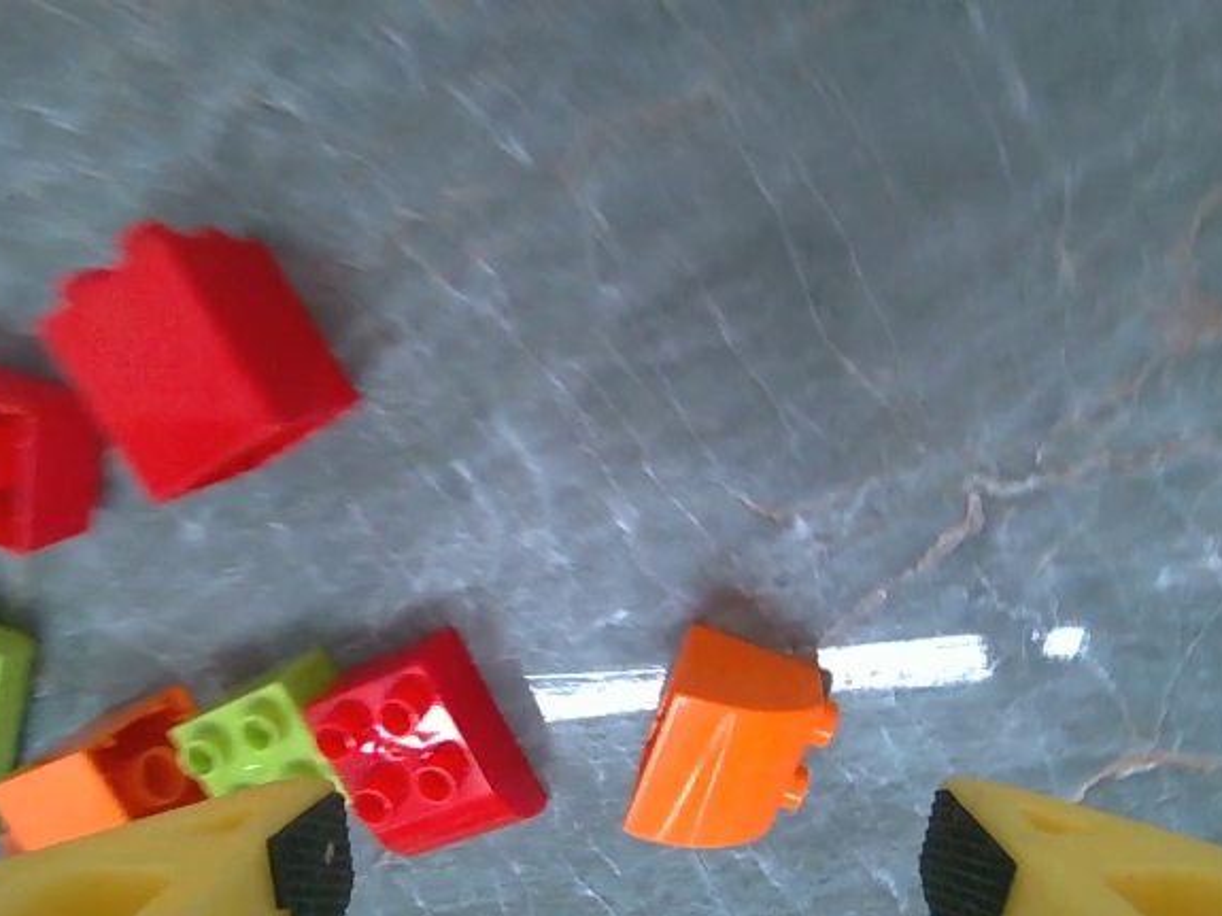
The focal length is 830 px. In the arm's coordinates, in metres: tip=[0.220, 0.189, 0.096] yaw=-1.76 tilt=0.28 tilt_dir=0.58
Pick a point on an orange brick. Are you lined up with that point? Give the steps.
Orange brick: at (727, 736)
Spot straight below the gripper: (712, 575)
Offset right in the picture ~ 0.006 m
Offset up in the picture ~ -0.020 m
Picture right, in the arm's axes = (cos(yaw), sin(yaw)) = (cos(-1.76), sin(-1.76)) = (-0.188, -0.982)
Picture up, in the arm's axes = (-sin(yaw), cos(yaw)) = (0.982, -0.188)
Move = offset right * picture right + offset up * picture up = 0.006 * (-0.188, -0.982) + (-0.020) * (0.982, -0.188) = (-0.021, -0.002) m
Goal = tip + move = (0.220, 0.189) + (-0.021, -0.002) = (0.199, 0.187) m
Distance to move = sqrt((-0.021)**2 + (-0.002)**2) = 0.021 m
Lined up (within 0.02 m)? 0.021 >= 0.02, so no
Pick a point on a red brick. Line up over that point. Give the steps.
Red brick: at (421, 740)
Spot straight below the gripper: (712, 575)
Offset right in the picture ~ -0.058 m
Offset up in the picture ~ -0.032 m
Picture right, in the arm's axes = (cos(yaw), sin(yaw)) = (cos(-1.76), sin(-1.76)) = (-0.188, -0.982)
Picture up, in the arm's axes = (-sin(yaw), cos(yaw)) = (0.982, -0.188)
Move = offset right * picture right + offset up * picture up = -0.058 * (-0.188, -0.982) + (-0.032) * (0.982, -0.188) = (-0.021, 0.063) m
Goal = tip + move = (0.220, 0.189) + (-0.021, 0.063) = (0.199, 0.252) m
Distance to move = sqrt((-0.021)**2 + 0.063**2) = 0.066 m
Lined up before the move (within 0.02 m)? 0.066 >= 0.02, so no
